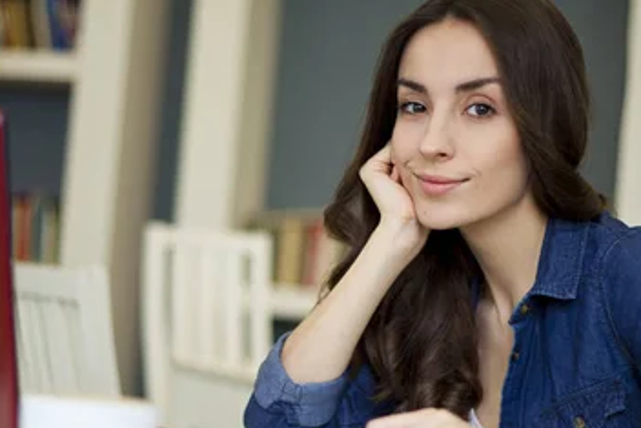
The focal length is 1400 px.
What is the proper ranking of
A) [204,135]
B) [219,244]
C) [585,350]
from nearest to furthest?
[585,350] < [219,244] < [204,135]

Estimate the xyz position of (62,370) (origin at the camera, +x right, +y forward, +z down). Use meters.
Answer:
(-0.30, 1.64, 0.18)

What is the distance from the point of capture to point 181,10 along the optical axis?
473 cm

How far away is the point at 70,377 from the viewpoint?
5.38ft

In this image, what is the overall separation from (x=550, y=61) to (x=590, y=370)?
1.10 feet

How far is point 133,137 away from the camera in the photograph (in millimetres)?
4429

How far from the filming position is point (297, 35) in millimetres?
4669

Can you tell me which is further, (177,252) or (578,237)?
(177,252)

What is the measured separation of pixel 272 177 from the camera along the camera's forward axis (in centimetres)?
466

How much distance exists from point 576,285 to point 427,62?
30 cm

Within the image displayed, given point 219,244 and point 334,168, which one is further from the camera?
point 334,168

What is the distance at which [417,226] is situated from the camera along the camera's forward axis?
5.22 feet

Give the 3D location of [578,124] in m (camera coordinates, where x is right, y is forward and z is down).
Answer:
(0.28, 1.53, -0.10)

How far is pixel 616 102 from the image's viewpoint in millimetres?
4351

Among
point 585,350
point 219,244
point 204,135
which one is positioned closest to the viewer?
point 585,350

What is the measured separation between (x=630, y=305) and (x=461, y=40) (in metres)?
0.36

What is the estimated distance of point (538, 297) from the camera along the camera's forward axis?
1462mm

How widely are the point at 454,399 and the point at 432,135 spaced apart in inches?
11.4

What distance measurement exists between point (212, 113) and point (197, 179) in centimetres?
20

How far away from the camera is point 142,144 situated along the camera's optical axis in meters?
4.55

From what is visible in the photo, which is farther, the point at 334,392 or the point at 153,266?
the point at 153,266

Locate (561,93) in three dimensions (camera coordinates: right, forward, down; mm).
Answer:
(259, 1504, -129)

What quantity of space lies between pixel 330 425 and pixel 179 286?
1907 mm
